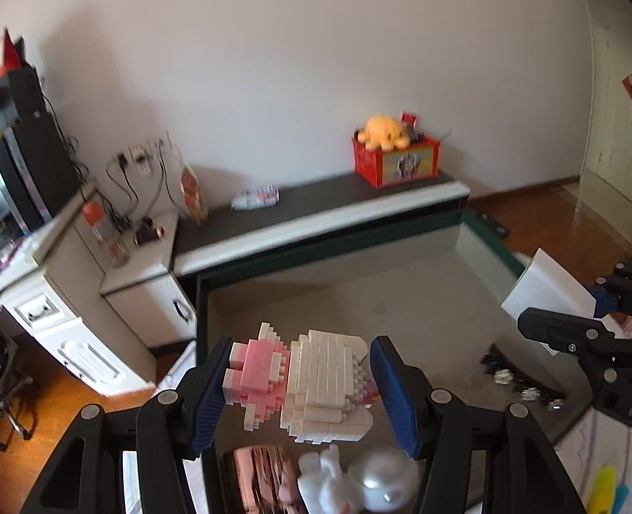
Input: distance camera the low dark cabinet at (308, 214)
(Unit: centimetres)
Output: I'd estimate 99.0 centimetres.
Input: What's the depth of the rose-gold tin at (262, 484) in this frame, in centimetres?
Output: Close to 11.6 centimetres.
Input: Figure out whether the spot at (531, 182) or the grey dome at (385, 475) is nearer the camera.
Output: the grey dome at (385, 475)
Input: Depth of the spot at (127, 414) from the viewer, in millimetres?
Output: 62 millimetres, roughly.
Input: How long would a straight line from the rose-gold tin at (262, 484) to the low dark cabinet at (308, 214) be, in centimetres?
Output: Looks like 91.6 centimetres.
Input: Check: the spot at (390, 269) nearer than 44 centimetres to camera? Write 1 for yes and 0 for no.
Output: 1
